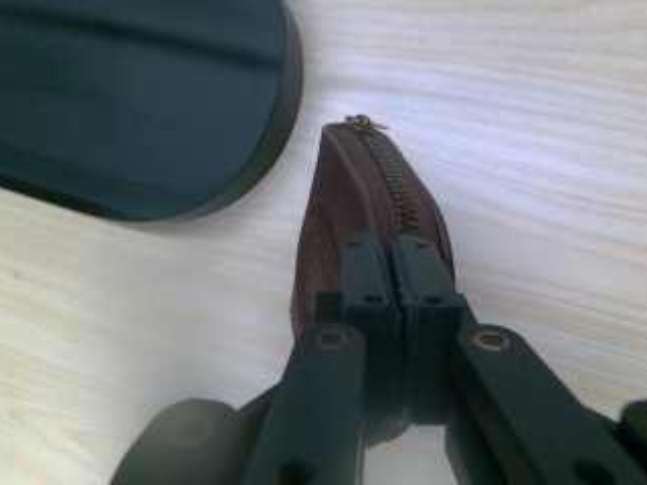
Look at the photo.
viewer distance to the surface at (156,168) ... 9 inches
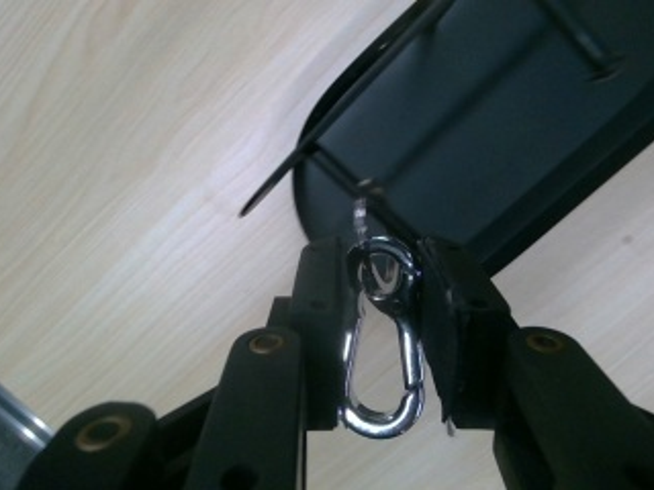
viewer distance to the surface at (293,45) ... 11 inches
